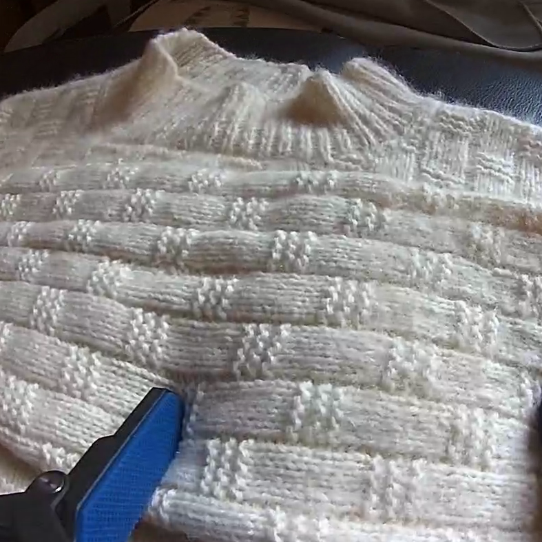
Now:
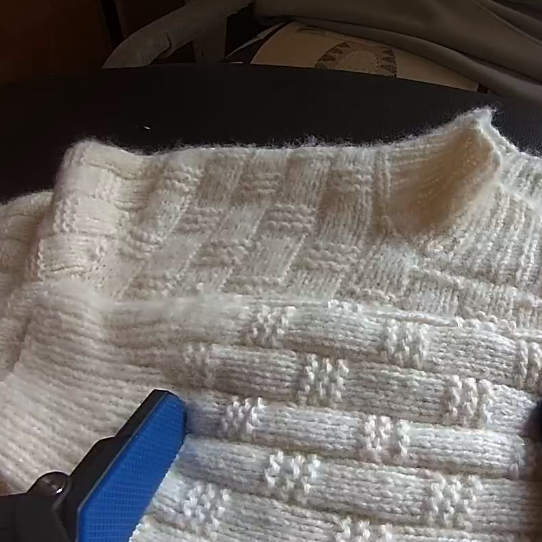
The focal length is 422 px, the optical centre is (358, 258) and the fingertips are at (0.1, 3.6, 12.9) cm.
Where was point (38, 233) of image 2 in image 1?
out of view
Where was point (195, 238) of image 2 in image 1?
out of view
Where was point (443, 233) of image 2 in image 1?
[125, 118]
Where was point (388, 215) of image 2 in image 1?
[98, 115]
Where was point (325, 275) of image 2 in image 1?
[50, 158]
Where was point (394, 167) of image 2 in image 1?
[112, 83]
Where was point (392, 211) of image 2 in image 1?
[101, 111]
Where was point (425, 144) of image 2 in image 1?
[138, 64]
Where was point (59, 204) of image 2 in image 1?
out of view
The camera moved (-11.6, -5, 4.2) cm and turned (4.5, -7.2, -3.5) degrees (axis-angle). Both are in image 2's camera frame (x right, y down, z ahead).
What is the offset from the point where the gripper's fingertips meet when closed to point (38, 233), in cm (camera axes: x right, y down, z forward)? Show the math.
Same point in image 1: out of view, so can't triangulate
Estimated depth: about 14.8 cm
Right of the camera: about -14.3 cm
Down from the camera: about -1.1 cm
Offset = (right, down, depth) - fingertips = (-14.3, -1.1, 14.8) - (0.1, 3.6, 12.9) = (-14.4, -4.7, 1.9) cm
Would the fingertips close on that exact spot? no
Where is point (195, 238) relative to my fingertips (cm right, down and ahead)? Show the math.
Same point in image 1: out of view, so can't triangulate
Estimated depth: about 15.3 cm
Right of the camera: about -6.3 cm
Down from the camera: about -0.7 cm
Offset = (right, down, depth) - fingertips = (-6.3, -0.7, 15.3) - (0.1, 3.6, 12.9) = (-6.4, -4.3, 2.4) cm
Would the fingertips close on that exact spot? no
